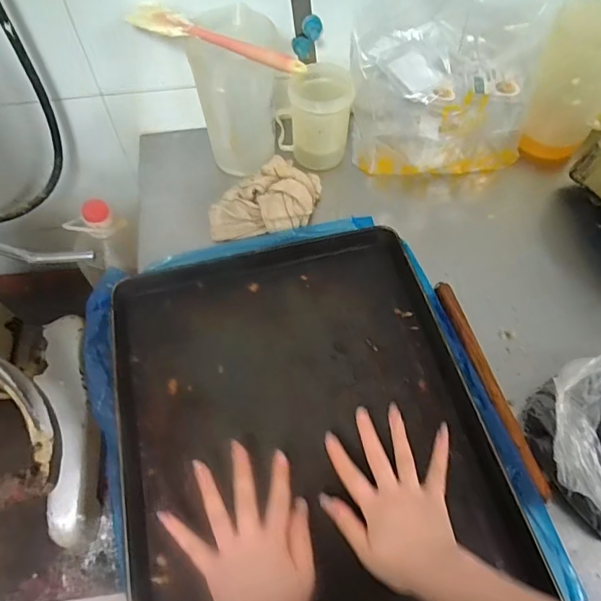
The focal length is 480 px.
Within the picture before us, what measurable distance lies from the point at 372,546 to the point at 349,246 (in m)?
0.385

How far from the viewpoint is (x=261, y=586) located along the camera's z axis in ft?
1.420

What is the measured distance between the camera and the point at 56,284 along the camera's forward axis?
113.4 cm

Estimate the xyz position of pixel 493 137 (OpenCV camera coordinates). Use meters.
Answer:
(0.309, -0.260, 0.760)

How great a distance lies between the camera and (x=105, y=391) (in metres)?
0.561

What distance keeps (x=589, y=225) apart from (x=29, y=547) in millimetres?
1048

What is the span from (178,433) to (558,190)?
27.30 inches

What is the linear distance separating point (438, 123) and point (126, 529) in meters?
0.675

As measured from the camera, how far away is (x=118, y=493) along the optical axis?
50.1 centimetres

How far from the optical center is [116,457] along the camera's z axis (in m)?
0.526

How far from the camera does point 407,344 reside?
23.99 inches

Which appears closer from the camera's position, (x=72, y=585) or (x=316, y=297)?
(x=316, y=297)

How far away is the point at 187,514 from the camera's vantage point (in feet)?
1.681

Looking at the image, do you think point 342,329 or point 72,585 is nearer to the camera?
point 342,329

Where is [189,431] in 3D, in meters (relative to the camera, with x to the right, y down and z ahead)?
(-0.131, 0.154, 0.560)

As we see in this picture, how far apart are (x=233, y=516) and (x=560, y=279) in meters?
0.564

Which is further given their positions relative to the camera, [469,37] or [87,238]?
[87,238]

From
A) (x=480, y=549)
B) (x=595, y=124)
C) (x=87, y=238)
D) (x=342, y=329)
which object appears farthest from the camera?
(x=87, y=238)

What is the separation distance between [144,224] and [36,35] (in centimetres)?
30.2

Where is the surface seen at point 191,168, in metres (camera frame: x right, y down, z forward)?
(-0.188, -0.228, 0.823)

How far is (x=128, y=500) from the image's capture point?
513 millimetres

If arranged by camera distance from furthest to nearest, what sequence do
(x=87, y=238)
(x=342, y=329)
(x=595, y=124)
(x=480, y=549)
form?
(x=87, y=238)
(x=595, y=124)
(x=342, y=329)
(x=480, y=549)

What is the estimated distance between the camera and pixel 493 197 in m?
0.784
